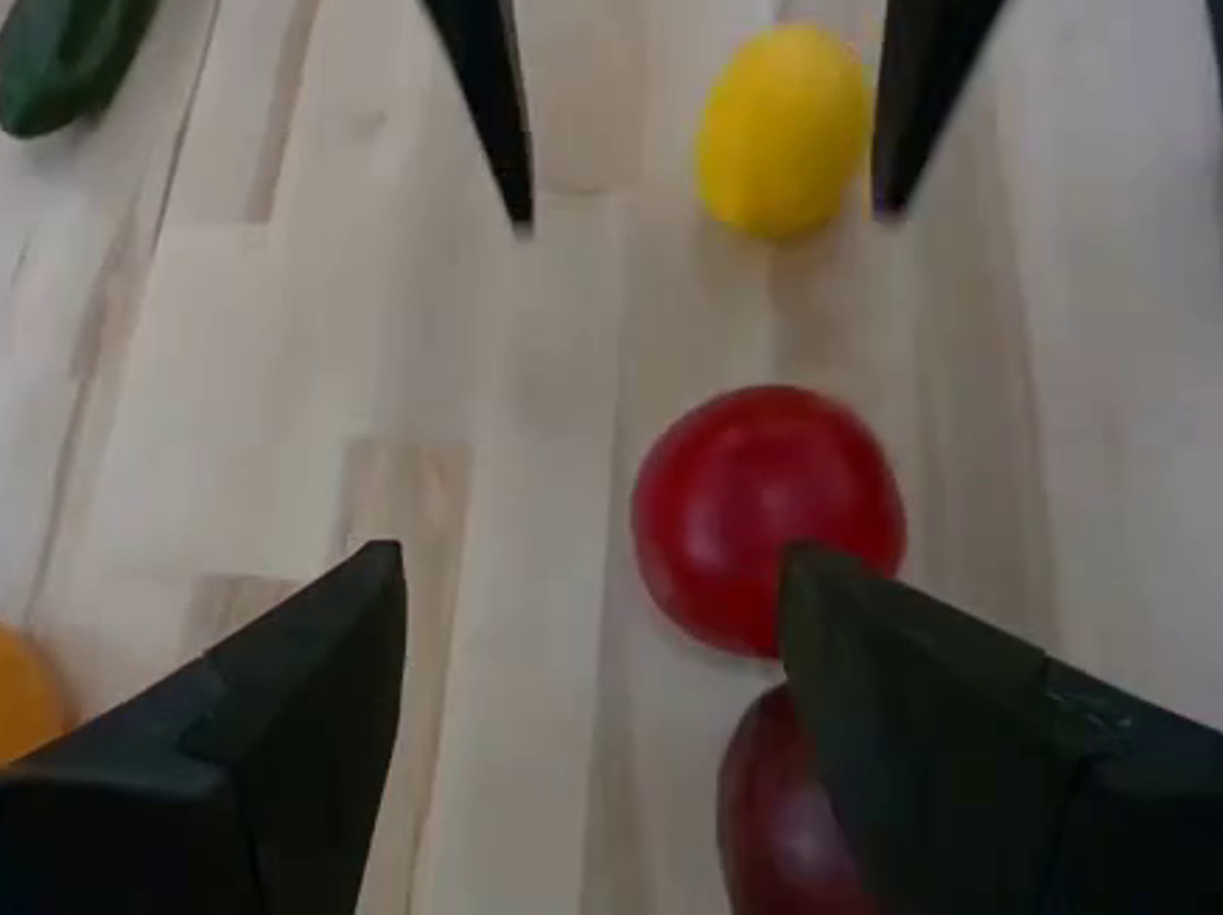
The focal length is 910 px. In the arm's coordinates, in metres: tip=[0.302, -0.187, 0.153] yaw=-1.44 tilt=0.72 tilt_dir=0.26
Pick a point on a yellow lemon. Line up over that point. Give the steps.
Yellow lemon: at (779, 124)
Where the gripper would land: (616, 688)
Offset right in the picture: about 0.054 m
Offset up in the picture: about 0.151 m
Picture right, in the arm's axes = (cos(yaw), sin(yaw)) = (cos(-1.44), sin(-1.44)) = (0.130, -0.991)
Picture up, in the arm's axes = (-sin(yaw), cos(yaw)) = (0.991, 0.130)
Move = offset right * picture right + offset up * picture up = 0.054 * (0.130, -0.991) + 0.151 * (0.991, 0.130) = (0.157, -0.034) m
Goal = tip + move = (0.302, -0.187) + (0.157, -0.034) = (0.459, -0.221) m
Distance to move = sqrt(0.157^2 + (-0.034)^2) = 0.161 m
Lined up to begin with (within 0.02 m)? 0.161 >= 0.02, so no
